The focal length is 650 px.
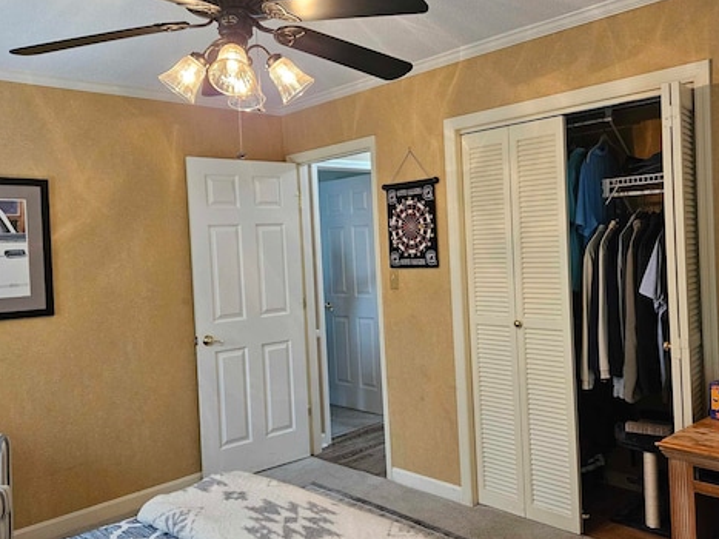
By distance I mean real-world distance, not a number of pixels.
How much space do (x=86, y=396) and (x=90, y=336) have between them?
0.33 meters

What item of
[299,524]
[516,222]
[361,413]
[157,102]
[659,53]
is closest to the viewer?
[299,524]

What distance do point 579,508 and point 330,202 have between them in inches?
143

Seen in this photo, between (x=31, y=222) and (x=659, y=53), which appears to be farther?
(x=31, y=222)

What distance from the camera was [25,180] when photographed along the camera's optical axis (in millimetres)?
3439

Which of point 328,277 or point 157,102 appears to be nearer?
point 157,102

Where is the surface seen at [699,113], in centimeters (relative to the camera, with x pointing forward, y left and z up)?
(257, -138, 63)

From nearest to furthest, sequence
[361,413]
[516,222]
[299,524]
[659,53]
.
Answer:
1. [299,524]
2. [659,53]
3. [516,222]
4. [361,413]

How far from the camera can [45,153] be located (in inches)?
139

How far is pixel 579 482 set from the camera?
3056 mm

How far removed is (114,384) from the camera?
148 inches

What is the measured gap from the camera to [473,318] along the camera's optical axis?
3.46m

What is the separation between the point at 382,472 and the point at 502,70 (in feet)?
8.32

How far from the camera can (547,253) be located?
10.1 ft

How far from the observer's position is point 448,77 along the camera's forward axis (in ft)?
11.4

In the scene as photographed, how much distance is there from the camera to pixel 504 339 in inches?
131

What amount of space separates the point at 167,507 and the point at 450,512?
1.78 m

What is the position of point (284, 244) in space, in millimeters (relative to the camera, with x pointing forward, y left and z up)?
(4405, 504, 171)

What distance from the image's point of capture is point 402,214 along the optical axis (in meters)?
3.77

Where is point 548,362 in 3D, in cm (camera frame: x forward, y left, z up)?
(313, -93, -45)

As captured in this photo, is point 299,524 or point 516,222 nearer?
point 299,524

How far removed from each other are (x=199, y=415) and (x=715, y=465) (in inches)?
116

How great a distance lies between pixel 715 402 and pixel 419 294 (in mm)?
1718
